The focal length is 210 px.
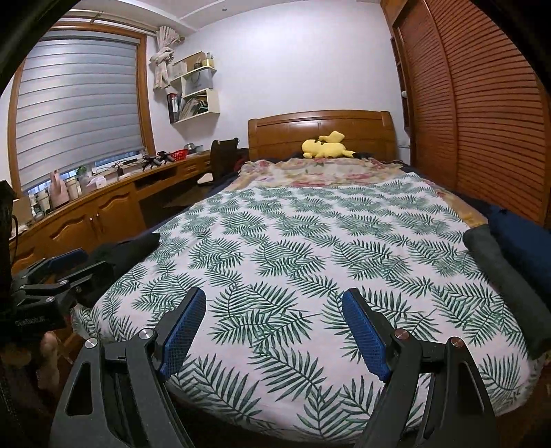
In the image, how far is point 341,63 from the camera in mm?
1541

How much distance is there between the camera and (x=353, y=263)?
1.492ft

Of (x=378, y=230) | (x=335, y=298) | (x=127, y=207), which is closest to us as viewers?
(x=335, y=298)

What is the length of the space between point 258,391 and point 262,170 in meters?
1.650

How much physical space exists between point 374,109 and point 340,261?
1.944 meters

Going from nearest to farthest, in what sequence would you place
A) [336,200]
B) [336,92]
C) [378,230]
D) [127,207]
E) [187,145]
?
[378,230], [336,200], [127,207], [336,92], [187,145]

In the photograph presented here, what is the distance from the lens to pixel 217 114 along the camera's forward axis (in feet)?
6.749

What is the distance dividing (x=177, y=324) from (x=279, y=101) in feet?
7.441

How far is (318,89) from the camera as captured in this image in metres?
1.736

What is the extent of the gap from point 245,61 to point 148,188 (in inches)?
66.67

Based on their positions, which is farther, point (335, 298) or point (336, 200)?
point (336, 200)

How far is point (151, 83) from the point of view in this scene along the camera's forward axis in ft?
4.987

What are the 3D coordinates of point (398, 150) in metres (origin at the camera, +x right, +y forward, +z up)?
(1.245, 1.756, 0.832)

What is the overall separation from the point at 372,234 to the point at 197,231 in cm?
58.2

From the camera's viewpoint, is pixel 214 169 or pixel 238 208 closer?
pixel 238 208

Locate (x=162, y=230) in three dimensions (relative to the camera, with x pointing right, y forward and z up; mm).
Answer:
(-469, 807, 16)

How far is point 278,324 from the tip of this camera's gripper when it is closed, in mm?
214

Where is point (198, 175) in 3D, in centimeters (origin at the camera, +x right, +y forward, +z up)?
(-75.2, 196.0, 57.5)

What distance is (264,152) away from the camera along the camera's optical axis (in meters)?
2.006

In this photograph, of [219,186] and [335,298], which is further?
[219,186]

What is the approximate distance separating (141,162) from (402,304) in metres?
2.057

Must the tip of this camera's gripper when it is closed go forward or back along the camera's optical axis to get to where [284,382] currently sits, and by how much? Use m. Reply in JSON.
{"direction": "forward", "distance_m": 0.092}

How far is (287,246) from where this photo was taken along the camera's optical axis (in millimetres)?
571

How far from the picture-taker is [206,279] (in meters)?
0.461

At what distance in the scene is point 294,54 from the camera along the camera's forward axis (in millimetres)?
1610

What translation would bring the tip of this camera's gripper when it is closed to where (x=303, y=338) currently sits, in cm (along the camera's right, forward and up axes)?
(4.2, 15.4, -11.7)

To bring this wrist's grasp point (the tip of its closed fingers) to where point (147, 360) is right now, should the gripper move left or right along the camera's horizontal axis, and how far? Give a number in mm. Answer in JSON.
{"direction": "left", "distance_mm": 49}
